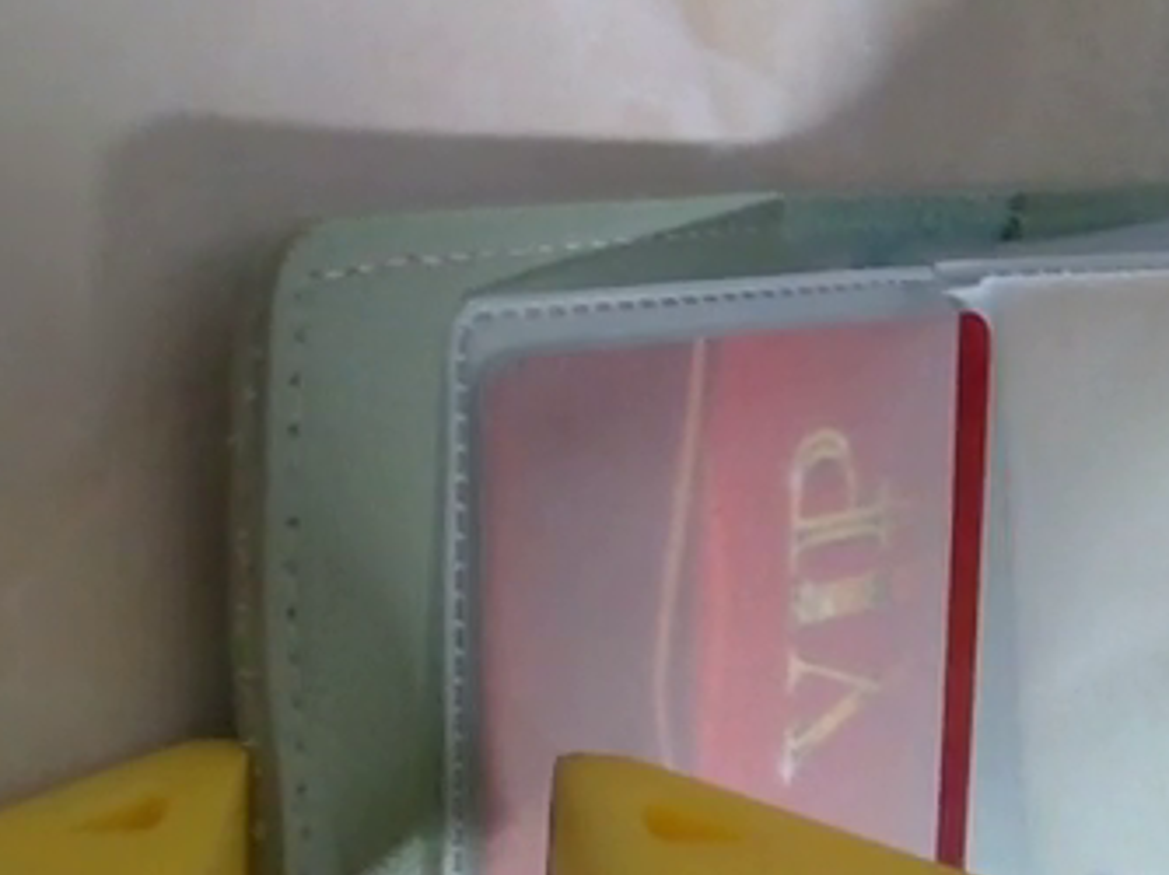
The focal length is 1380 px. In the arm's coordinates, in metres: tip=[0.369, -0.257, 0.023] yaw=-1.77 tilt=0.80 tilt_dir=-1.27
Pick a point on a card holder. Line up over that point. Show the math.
Card holder: at (348, 512)
Going straight down, the gripper lands at: (395, 810)
Offset right in the picture ~ -0.003 m
Offset up in the picture ~ 0.021 m
Picture right, in the arm's axes = (cos(yaw), sin(yaw)) = (cos(-1.77), sin(-1.77)) = (-0.198, -0.980)
Picture up, in the arm's axes = (-sin(yaw), cos(yaw)) = (0.980, -0.198)
Move = offset right * picture right + offset up * picture up = -0.003 * (-0.198, -0.980) + 0.021 * (0.980, -0.198) = (0.021, -0.001) m
Target = tip + move = (0.369, -0.257) + (0.021, -0.001) = (0.390, -0.258) m
Length of the move = sqrt(0.021**2 + (-0.001)**2) = 0.021 m
Lined up before the move (within 0.02 m)? 0.021 >= 0.02, so no
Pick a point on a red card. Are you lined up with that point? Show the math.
Red card: at (803, 582)
Going straight down, the gripper lands at: (395, 810)
Offset right in the picture ~ 0.042 m
Offset up in the picture ~ 0.009 m
Picture right, in the arm's axes = (cos(yaw), sin(yaw)) = (cos(-1.77), sin(-1.77)) = (-0.198, -0.980)
Picture up, in the arm's axes = (-sin(yaw), cos(yaw)) = (0.980, -0.198)
Move = offset right * picture right + offset up * picture up = 0.042 * (-0.198, -0.980) + 0.009 * (0.980, -0.198) = (0.001, -0.043) m
Target = tip + move = (0.369, -0.257) + (0.001, -0.043) = (0.370, -0.300) m
Length of the move = sqrt(0.001**2 + (-0.043)**2) = 0.043 m
Lined up (within 0.02 m)? 0.043 >= 0.02, so no
